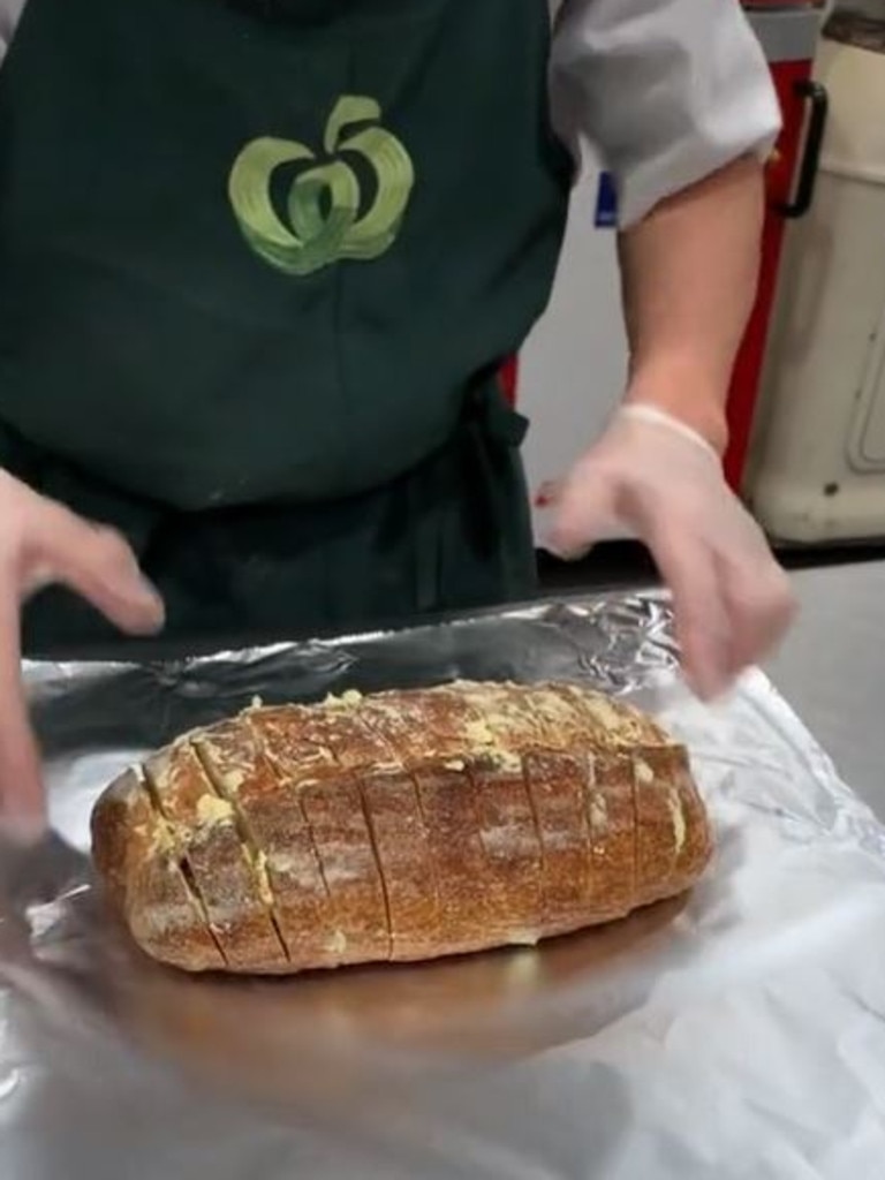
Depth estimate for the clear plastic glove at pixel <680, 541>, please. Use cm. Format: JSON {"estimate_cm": 160}
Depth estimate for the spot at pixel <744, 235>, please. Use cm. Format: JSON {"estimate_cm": 175}
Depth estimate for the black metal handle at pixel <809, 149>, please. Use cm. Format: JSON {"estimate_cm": 300}
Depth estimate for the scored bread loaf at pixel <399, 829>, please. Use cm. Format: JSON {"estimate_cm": 153}
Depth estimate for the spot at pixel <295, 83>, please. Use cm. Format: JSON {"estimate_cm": 160}
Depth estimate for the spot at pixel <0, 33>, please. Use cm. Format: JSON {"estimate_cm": 156}
